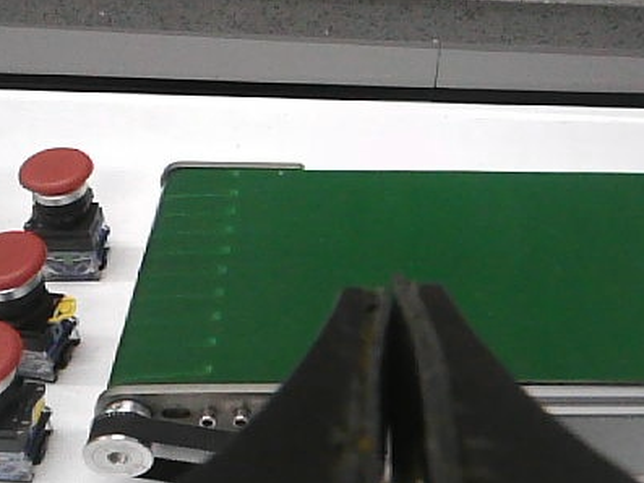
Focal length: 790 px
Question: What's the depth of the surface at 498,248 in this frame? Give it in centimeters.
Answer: 41.3 cm

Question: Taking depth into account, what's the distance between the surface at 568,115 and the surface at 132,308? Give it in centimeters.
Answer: 39.7 cm

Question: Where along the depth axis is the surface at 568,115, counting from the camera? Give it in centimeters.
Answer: 62.6 cm

